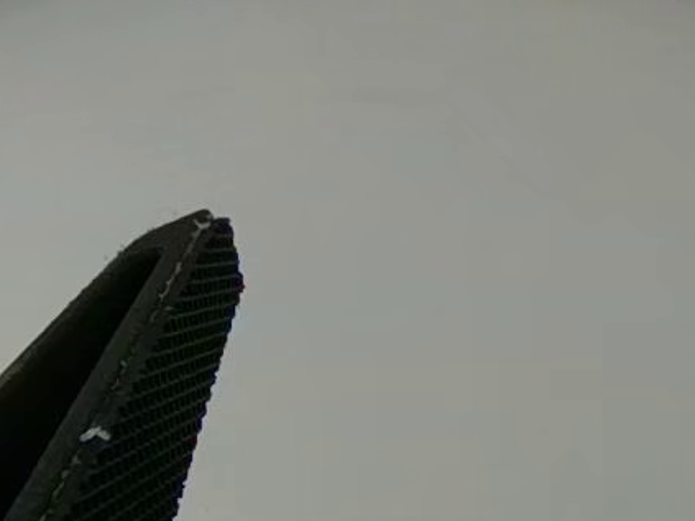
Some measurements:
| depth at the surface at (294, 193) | 0.39 m |
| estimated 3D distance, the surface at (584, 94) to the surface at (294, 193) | 0.13 m |
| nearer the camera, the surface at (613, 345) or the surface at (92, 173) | the surface at (613, 345) |
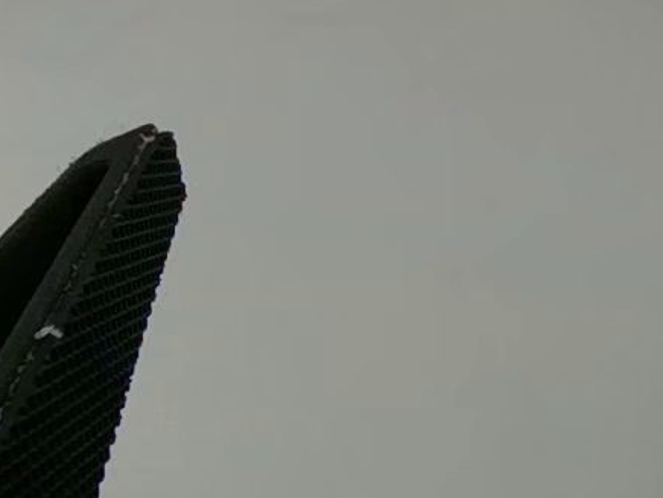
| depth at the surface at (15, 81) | 0.41 m |
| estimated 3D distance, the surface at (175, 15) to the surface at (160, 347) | 0.20 m |
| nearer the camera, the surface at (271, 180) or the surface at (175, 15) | the surface at (271, 180) |
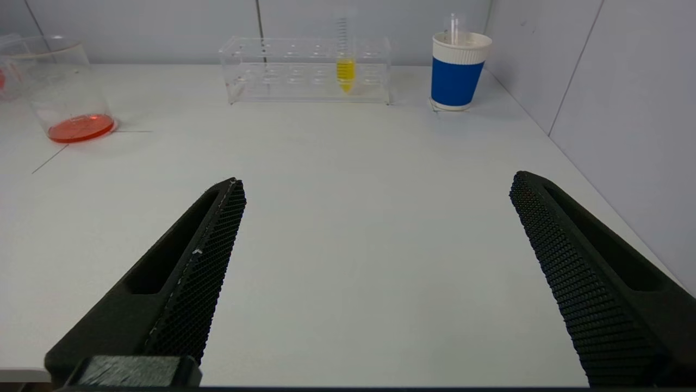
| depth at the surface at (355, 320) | 0.24 m |
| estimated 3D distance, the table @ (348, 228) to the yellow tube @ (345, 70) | 0.28 m |
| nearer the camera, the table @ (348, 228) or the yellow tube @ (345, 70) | the table |
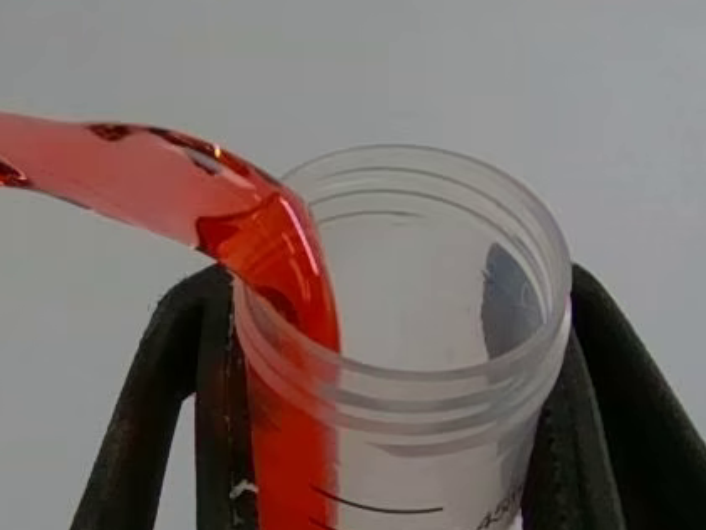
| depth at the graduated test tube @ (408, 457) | 0.14 m |
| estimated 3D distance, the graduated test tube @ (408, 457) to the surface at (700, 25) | 0.34 m |
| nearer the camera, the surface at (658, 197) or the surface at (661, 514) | the surface at (661, 514) |
